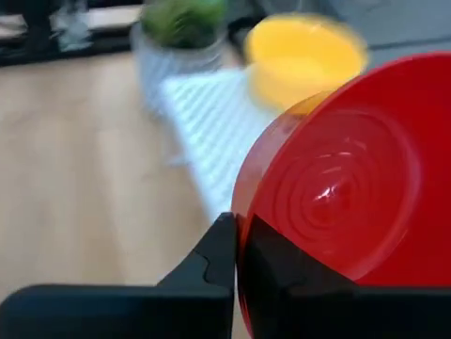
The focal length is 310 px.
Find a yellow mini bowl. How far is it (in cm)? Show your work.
Pixel: (305, 51)
Opposite edges: (252, 66), (366, 50)
Span in pixels = √((366 − 252)² + (66 − 50)²) = 115 px
Real span ≈ 12.1 cm
Distance from the camera = focal length × real span / span in pixels = 310 × 12.1 / 115 = 32.6 cm
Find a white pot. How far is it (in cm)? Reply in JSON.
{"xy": [163, 62], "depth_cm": 40.7}
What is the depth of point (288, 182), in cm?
13.3
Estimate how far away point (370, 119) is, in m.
0.132
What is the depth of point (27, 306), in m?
0.035
